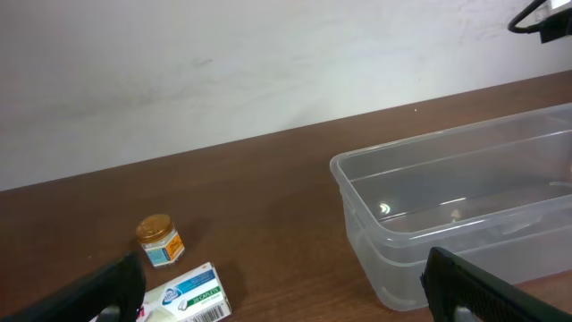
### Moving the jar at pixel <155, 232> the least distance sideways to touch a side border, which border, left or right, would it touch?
left

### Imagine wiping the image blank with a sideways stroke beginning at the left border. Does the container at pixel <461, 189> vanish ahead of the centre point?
no

